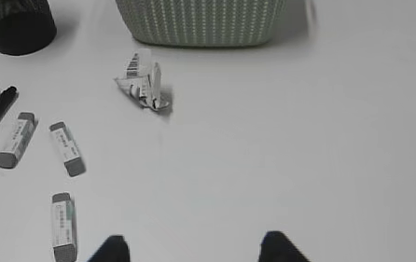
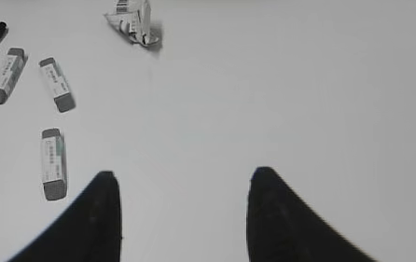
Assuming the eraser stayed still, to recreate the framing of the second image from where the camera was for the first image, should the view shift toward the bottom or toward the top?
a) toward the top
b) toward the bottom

b

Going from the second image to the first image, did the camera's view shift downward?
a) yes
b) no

b

